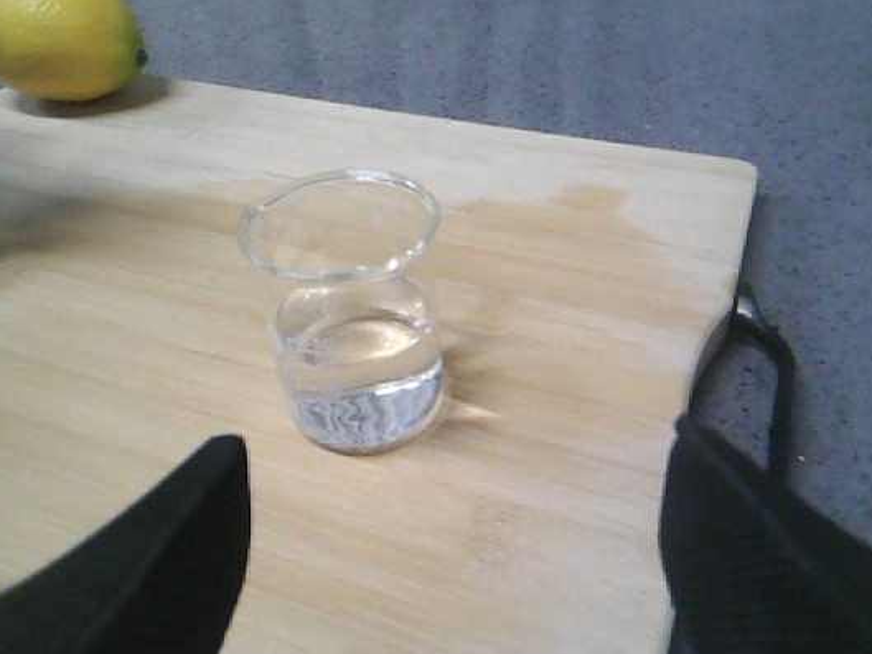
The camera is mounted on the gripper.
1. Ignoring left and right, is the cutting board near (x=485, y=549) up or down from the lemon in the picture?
Down
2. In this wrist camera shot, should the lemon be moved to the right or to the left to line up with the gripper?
Right
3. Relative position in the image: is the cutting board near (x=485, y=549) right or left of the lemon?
Right
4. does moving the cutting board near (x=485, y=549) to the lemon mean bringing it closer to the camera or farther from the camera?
Farther
